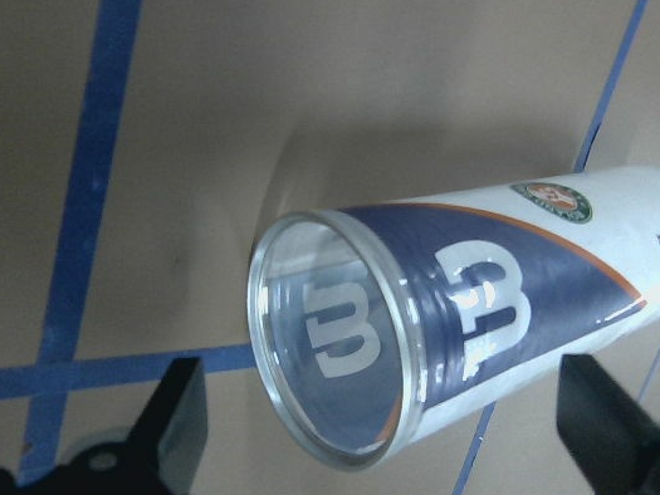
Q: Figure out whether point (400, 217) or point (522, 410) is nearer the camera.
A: point (400, 217)
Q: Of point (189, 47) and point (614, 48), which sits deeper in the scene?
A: point (614, 48)
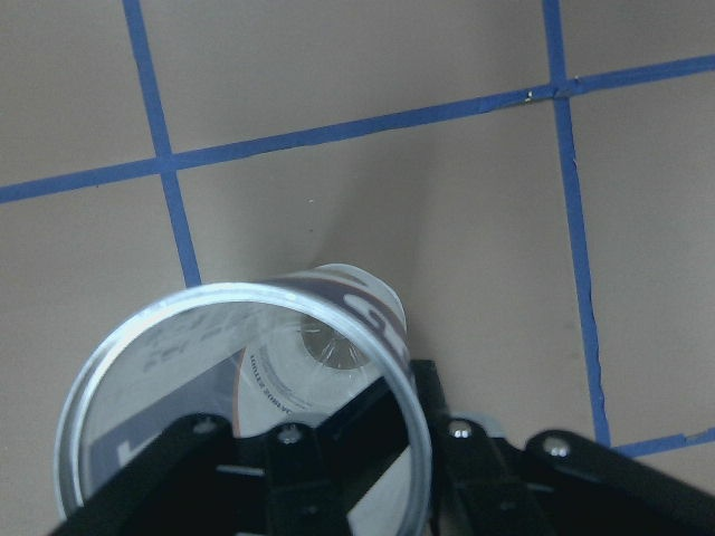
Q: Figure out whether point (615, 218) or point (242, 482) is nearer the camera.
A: point (242, 482)
